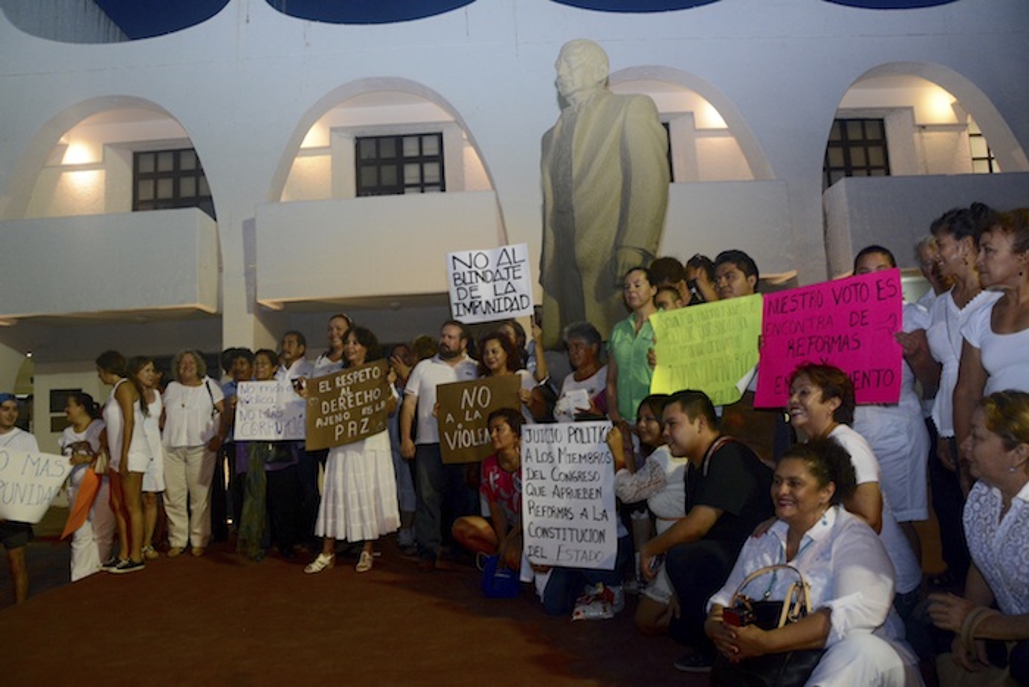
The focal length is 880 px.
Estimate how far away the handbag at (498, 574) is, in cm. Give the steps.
Edges: (497, 555), (497, 598)
Real span ~ 25.9 cm
Span in the image = 598 - 555 = 43 px
Distance = focal length * real span / span in the image = 880 * 25.9 / 43 = 530.0 cm
